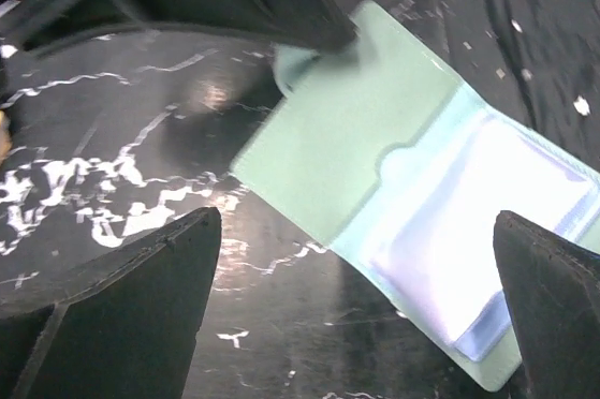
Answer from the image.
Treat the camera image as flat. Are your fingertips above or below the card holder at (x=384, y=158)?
below
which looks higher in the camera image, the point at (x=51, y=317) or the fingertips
the fingertips
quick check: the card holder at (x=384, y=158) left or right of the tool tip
right
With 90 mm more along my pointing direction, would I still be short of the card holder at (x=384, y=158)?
no
